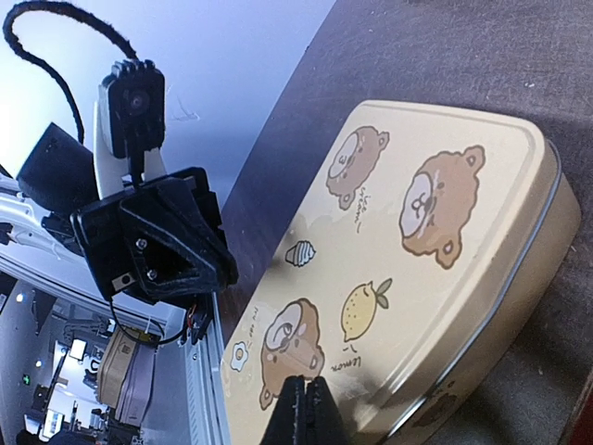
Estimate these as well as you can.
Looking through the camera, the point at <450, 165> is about 4 inches away.
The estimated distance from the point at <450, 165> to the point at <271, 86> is 24 inches.
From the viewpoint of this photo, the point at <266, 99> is 25 inches away.
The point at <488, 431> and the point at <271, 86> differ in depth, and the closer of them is the point at <488, 431>.
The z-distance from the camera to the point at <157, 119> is 6 inches.
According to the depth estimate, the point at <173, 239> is 6 inches from the camera.
